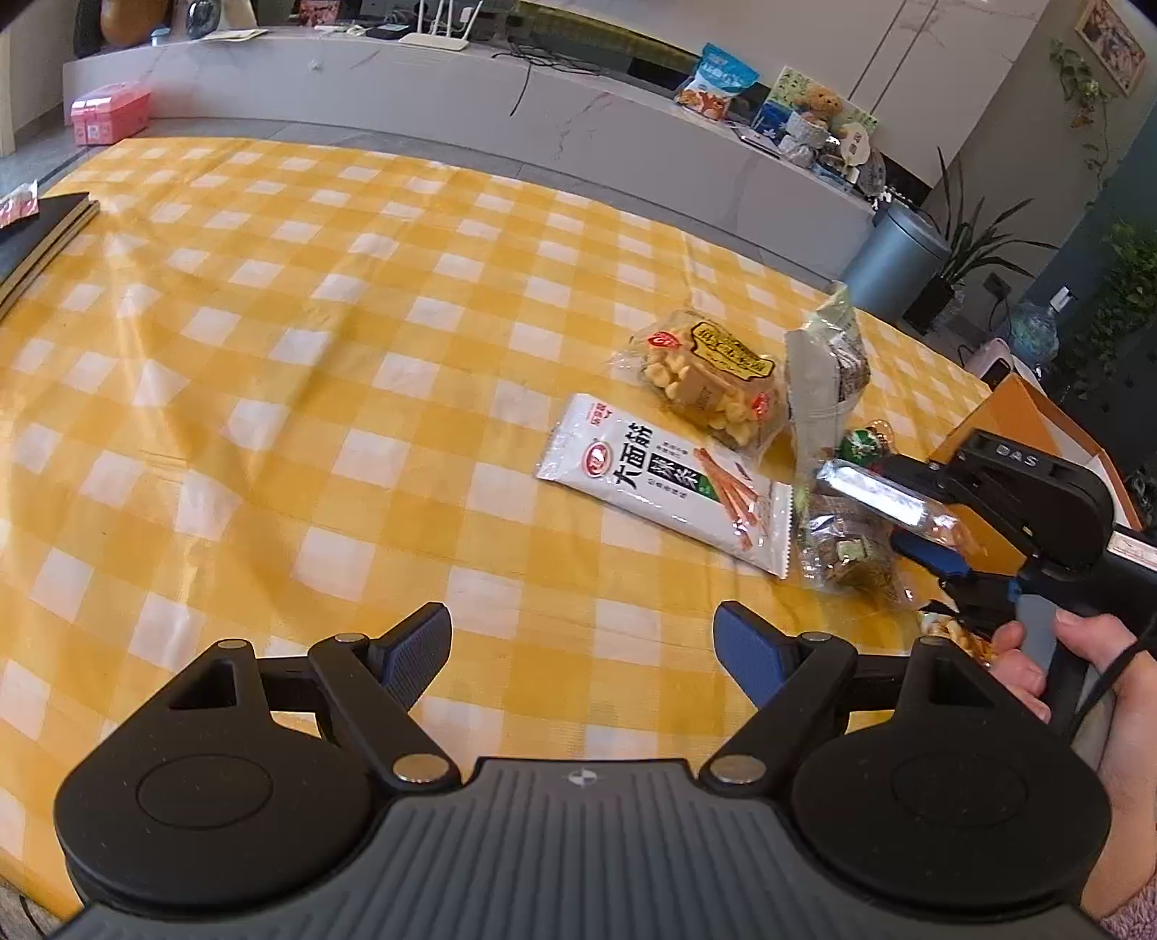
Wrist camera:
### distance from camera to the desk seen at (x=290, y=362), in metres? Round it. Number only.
0.25

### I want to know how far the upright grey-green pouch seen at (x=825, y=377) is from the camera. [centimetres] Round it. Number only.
27

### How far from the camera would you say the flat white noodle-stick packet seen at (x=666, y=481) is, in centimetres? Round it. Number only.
27

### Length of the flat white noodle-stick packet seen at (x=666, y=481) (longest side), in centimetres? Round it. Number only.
14

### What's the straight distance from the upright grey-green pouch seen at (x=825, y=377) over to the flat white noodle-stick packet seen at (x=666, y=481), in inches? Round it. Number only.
4

